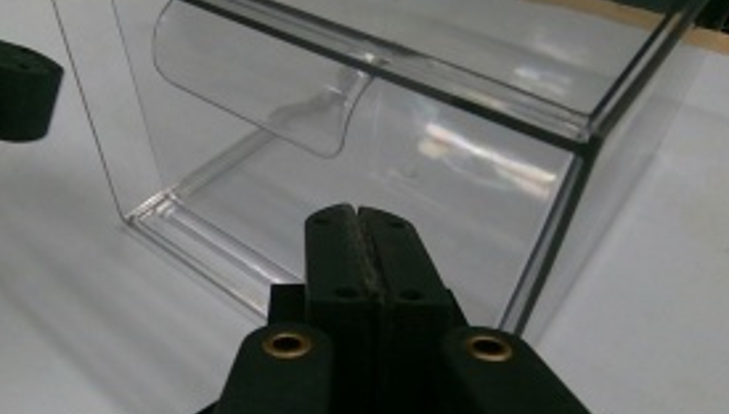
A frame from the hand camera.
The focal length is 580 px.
Are the camera and the spot at pixel [25, 213] separated by more than 400 mm? Write 1 for yes and 0 for no. -> 0
Is the camera more than 170 mm away from the spot at pixel [377, 338]? Write 1 for yes and 0 for no. -> 0
how far between the spot at pixel [377, 338] and the spot at pixel [626, 399]
Roughly is fine. Tell me briefly. -> Around 142 mm.
